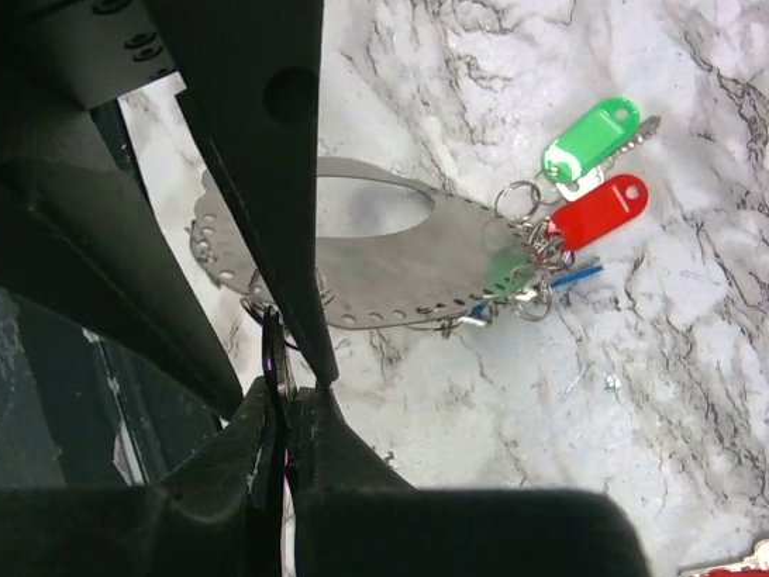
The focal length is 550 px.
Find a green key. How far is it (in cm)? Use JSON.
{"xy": [607, 127], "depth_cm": 25.8}
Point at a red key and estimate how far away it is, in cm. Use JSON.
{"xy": [607, 207], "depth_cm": 26.0}
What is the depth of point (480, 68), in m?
0.278
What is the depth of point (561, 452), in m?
0.277
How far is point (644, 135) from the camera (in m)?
0.257
